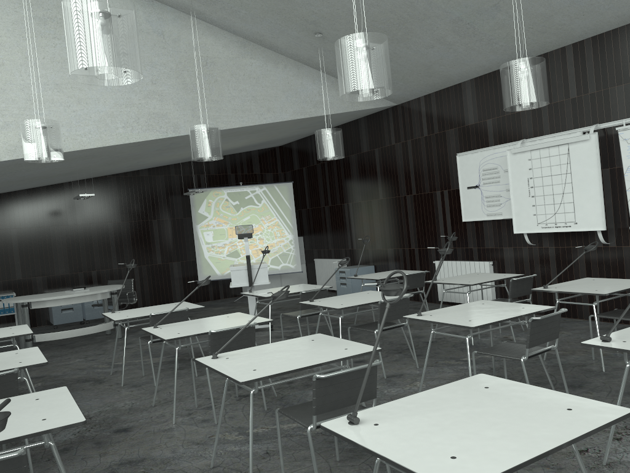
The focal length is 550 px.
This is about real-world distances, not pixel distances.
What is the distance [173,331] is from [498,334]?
12.1 ft

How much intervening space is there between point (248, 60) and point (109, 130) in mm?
2205

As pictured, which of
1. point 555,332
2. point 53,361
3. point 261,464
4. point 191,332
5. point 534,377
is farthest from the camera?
point 53,361

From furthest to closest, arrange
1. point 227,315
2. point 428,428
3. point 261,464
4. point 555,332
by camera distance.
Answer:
1. point 227,315
2. point 555,332
3. point 261,464
4. point 428,428

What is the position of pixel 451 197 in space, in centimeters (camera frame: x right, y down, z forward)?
(204, -58, 813)

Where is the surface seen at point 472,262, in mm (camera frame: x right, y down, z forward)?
(2255, 365, 7797)

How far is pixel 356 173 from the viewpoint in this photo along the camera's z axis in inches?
396

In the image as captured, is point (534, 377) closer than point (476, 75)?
Yes

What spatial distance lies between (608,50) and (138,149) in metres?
5.94

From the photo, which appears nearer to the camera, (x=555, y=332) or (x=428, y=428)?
(x=428, y=428)

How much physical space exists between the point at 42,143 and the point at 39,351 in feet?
7.08

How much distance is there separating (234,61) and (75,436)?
522 centimetres

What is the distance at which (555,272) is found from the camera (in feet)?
22.3

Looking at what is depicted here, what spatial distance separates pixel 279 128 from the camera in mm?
8681

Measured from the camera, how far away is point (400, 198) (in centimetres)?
910

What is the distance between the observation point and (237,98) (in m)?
7.46

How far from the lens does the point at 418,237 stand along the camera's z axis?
881 cm

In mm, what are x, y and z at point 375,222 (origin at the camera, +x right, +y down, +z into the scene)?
(1079, -246, 9710)

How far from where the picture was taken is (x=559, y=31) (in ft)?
20.3

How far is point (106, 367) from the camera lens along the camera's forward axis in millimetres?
6111

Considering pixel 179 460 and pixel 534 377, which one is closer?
pixel 179 460

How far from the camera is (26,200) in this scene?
9602mm

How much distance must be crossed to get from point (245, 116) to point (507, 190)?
3668mm
